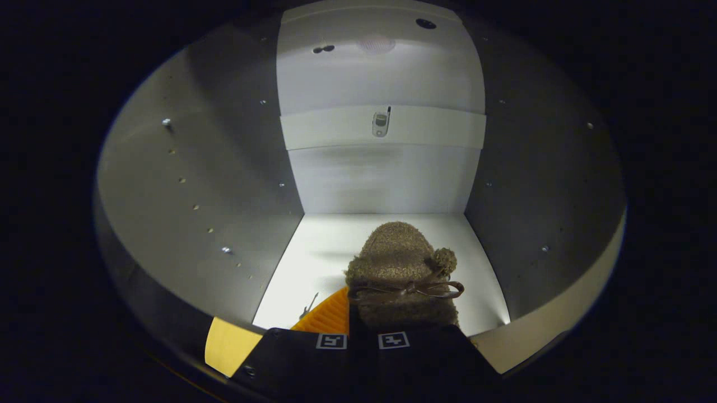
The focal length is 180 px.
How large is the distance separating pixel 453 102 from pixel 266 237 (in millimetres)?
373

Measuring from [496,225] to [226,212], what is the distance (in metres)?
0.367

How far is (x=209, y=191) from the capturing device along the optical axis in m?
0.132

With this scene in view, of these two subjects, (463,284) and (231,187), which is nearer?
(231,187)

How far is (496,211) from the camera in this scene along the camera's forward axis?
9.24 inches

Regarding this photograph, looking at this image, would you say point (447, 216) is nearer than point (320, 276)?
No

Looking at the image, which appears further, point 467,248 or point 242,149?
point 467,248

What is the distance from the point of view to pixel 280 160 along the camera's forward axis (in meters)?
0.272

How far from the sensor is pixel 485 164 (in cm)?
25.6

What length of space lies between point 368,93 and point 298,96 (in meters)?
0.112

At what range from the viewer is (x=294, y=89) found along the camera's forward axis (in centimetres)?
21.9

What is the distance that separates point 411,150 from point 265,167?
229 millimetres

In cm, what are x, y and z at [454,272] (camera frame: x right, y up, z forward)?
(13.6, -10.8, 23.4)

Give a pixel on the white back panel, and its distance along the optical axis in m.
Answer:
[381, 179], 0.317 m

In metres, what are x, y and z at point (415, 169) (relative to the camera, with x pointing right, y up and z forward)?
(0.091, 0.077, 0.301)

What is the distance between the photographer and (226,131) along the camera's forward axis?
143 millimetres

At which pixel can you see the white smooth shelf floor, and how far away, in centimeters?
(325,252), 28.2 centimeters

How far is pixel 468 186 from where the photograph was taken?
31.2 centimetres

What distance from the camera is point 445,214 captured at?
35.4cm
